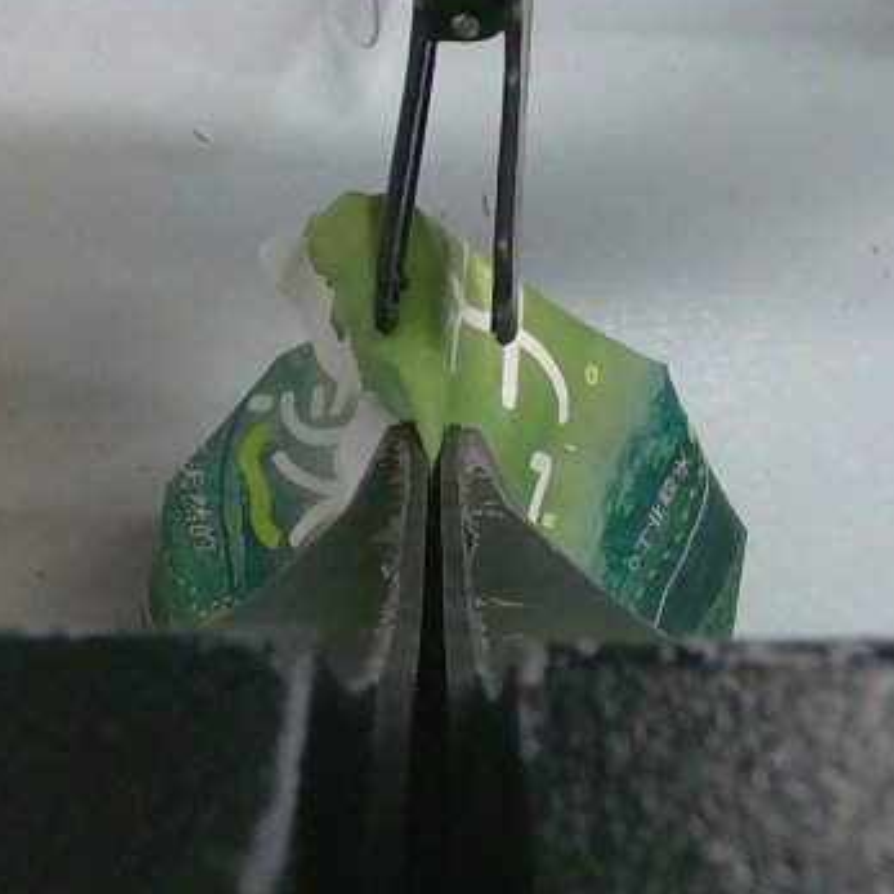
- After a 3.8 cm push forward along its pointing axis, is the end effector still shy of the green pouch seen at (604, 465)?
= No.
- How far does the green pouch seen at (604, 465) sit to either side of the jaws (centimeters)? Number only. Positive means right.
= 3.1
